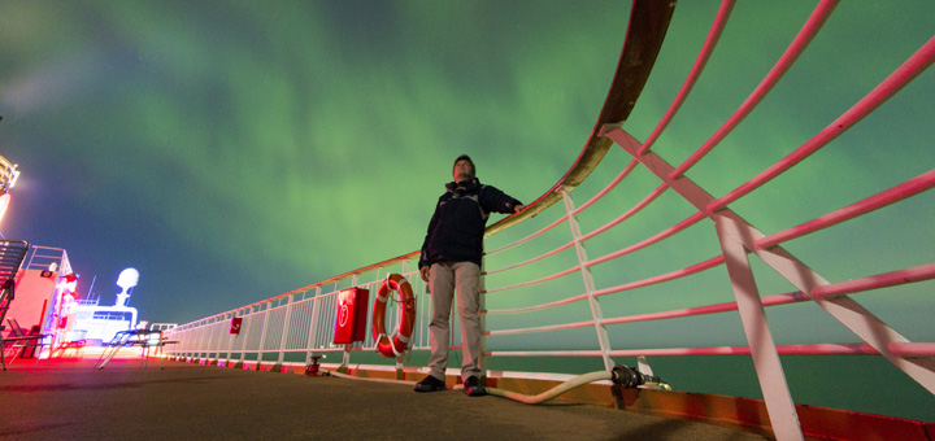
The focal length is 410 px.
### How far away does the man standing on deck at 457,271 sit from the point where this was shot?
The depth is 2.96m.

### If you measured from the camera, would the orange life ring at 404,317 or the dark blue jacket at 462,222 be closer?
Going with the dark blue jacket.

### Which of these is closer to the viewer: the surface at 4,283 or the light gray trousers at 466,315?
That's the light gray trousers at 466,315.

### What's the range from the camera to the surface at 0,291?
Its depth is about 3.77m.

### How much is the distance from the light gray trousers at 466,315 to the dark blue jacket at 462,222?
Looks like 0.68m.

### distance from the surface at 761,350 to the man standing on deck at 457,271?
1.88m

### Given 0.7m, is the surface at 761,350 nearer the camera than that? True or false?
False.

